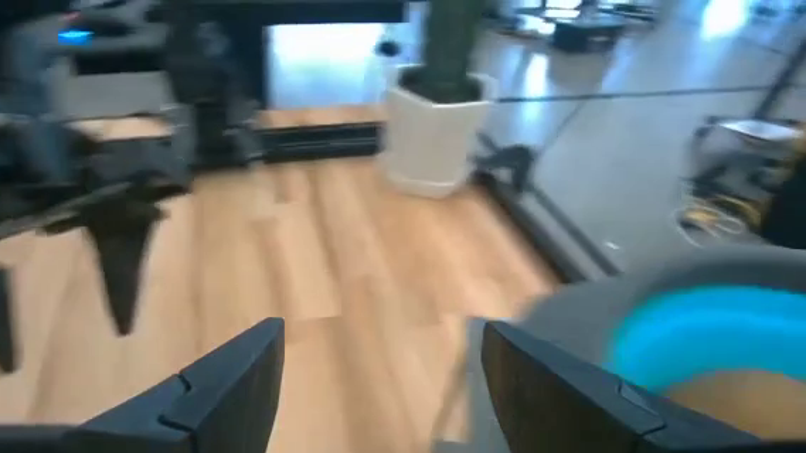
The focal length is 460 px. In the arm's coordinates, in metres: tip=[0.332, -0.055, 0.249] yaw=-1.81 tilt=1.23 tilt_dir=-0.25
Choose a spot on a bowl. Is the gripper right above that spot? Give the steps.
Bowl: at (707, 340)
Going straight down, the gripper lands: below the picture
Error right in the picture ≈ 0.147 m
Error up in the picture ≈ 0.056 m
Picture right, in the arm's axes = (cos(yaw), sin(yaw)) = (cos(-1.81), sin(-1.81)) = (-0.237, -0.972)
Picture up, in the arm's axes = (-sin(yaw), cos(yaw)) = (0.972, -0.237)
Move = error right × picture right + error up × picture up = 0.147 × (-0.237, -0.972) + 0.056 × (0.972, -0.237) = (0.020, -0.156) m
Goal = tip + move = (0.332, -0.055) + (0.020, -0.156) = (0.352, -0.211) m
Distance to move = √(0.020² + (-0.156)²) = 0.157 m
Lined up (within 0.02 m)? 0.157 ≥ 0.02, so no
